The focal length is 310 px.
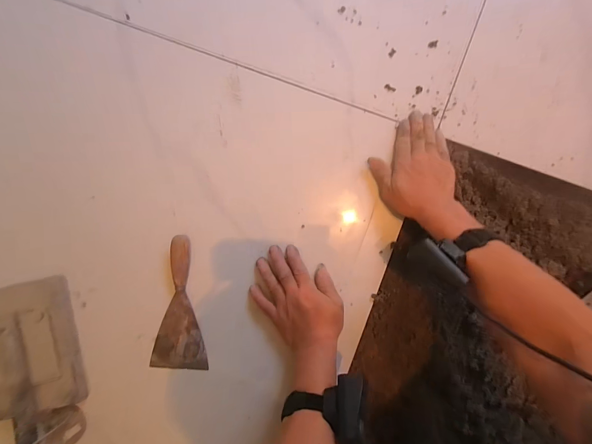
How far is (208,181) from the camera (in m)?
0.495

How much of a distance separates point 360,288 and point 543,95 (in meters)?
0.414

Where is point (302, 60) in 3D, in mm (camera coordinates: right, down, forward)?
(10, -262, 497)

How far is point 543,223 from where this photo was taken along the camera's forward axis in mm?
480

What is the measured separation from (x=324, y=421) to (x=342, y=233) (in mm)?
257

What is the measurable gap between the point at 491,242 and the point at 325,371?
0.261 metres

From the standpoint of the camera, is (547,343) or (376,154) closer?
(547,343)

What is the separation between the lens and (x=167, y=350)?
0.477 metres

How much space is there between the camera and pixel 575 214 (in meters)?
0.475

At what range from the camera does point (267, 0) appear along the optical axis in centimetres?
49.8

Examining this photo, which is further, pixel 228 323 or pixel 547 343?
pixel 228 323

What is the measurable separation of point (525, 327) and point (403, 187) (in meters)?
0.222

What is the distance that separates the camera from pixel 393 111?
1.603ft

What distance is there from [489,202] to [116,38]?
2.145ft

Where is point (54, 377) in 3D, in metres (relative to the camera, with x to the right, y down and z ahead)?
(-0.374, 0.241, 0.476)

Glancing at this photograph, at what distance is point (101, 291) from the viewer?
0.514m

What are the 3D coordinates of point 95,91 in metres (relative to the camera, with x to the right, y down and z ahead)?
(-0.319, -0.208, 0.490)

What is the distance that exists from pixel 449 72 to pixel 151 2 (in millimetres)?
493

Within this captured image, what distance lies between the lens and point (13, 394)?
0.451m

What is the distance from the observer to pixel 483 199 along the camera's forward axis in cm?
49.3
